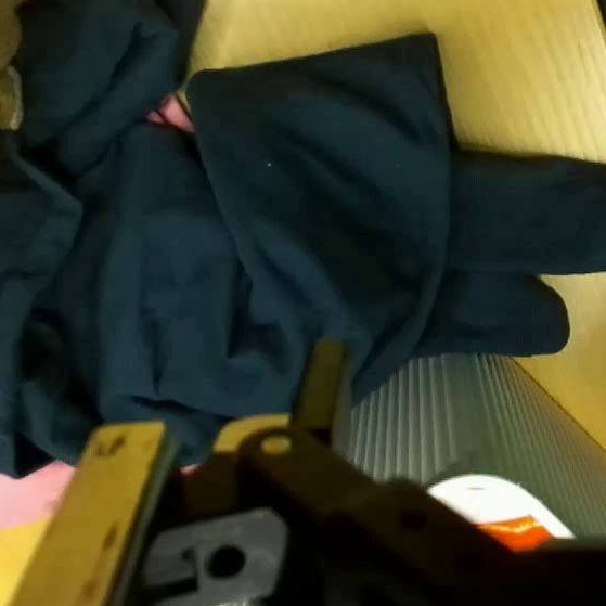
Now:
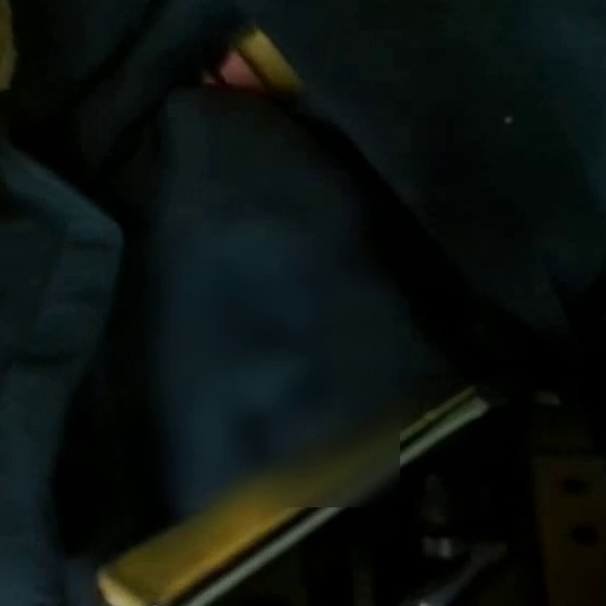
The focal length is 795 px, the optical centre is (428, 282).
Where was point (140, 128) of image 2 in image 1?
[111, 145]
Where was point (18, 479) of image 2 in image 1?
[6, 333]
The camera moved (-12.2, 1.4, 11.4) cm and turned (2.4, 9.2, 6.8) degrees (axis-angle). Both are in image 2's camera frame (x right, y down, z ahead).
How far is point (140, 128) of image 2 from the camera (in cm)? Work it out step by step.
In image 1: (111, 145)
Lens distortion: small
Corrected for the turn = (111, 145) rotated by (-2.4, -9.2, -6.8) degrees = (-60, 218)
Shift in x = -60 - 140 = -200 px
Pixels from centre = -60 - 428 = -488 px
Depth = (focal length * move right - pixels from centre * move ahead) / shift = (795 * (-12.2) - (-488) * 11.4) / (-200) = (-9699 - (-5563.2)) / (-200) = -4135.8 / (-200) = 20.7 cm
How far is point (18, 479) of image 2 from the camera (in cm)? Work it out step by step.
In image 1: (6, 333)
Lens distortion: small
Corrected for the turn = (6, 333) rotated by (-2.4, -9.2, -6.8) degrees = (-165, 437)
Shift in x = -165 - 18 = -183 px
Pixels from centre = -165 - 428 = -593 px
Depth = (focal length * move right - pixels from centre * move ahead) / shift = (795 * (-12.2) - (-593) * 11.4) / (-183) = (-9699 - (-6760.2)) / (-183) = -2938.8 / (-183) = 16.1 cm
